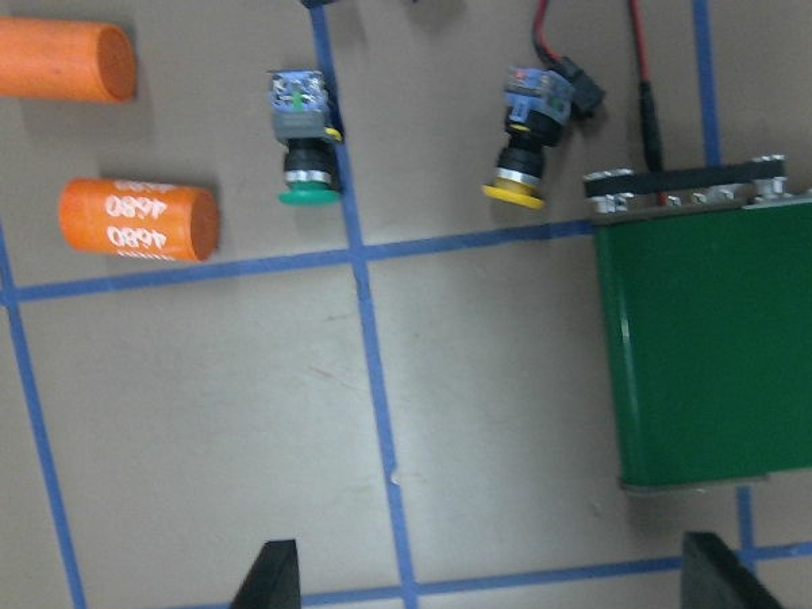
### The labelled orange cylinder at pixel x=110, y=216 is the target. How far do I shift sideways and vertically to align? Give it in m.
Left by 0.209 m; up by 0.098 m

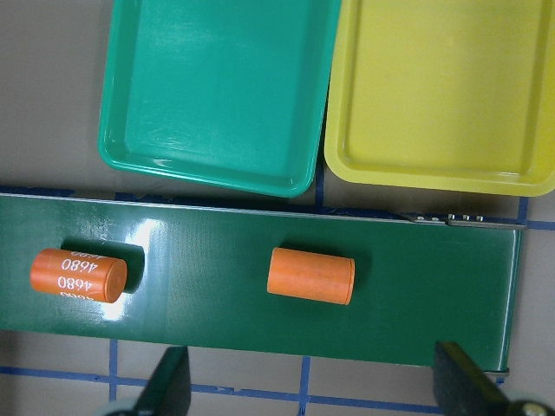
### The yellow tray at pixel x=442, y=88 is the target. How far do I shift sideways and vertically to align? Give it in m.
Right by 0.172 m; up by 0.159 m

